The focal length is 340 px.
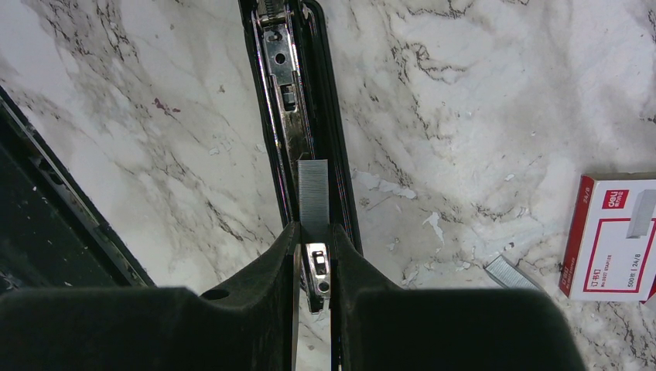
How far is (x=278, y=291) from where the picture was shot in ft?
0.25

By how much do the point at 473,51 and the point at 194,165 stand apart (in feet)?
0.50

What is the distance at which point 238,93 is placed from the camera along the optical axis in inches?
6.65

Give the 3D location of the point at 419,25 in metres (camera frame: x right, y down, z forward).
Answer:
(0.041, -0.073, 0.151)

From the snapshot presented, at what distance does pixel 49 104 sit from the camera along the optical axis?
0.18 meters

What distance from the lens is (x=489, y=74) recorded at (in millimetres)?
155

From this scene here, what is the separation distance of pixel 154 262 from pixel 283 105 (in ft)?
0.46

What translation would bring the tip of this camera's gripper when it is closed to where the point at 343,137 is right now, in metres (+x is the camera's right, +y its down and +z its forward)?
(0.012, -0.044, 0.017)

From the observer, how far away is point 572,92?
0.15 m

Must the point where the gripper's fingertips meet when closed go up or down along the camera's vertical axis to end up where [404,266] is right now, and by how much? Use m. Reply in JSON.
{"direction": "down", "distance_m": 0.027}

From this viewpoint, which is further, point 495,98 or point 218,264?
point 218,264

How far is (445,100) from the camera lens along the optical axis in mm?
161

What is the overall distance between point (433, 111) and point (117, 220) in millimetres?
192

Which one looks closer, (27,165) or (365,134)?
(365,134)

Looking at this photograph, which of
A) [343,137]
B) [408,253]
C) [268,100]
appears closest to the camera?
[268,100]

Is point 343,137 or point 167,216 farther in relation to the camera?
point 167,216

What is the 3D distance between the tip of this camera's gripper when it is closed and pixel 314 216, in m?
0.009

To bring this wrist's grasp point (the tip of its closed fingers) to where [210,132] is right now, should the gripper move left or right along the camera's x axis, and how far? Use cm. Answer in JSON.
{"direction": "left", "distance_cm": 5.8}

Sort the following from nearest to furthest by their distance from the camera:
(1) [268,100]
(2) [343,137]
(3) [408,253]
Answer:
1. (1) [268,100]
2. (2) [343,137]
3. (3) [408,253]

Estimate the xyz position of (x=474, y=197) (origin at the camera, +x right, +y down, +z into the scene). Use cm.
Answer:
(7.6, 0.5, 17.6)

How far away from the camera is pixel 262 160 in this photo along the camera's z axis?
0.18 metres

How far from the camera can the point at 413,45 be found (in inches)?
6.05

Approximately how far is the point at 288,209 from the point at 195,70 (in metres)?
0.08

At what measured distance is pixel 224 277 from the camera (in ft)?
0.68

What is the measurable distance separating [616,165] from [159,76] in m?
0.23

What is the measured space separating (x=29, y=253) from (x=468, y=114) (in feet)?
0.92

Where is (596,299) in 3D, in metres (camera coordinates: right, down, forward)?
(0.142, 0.060, 0.177)
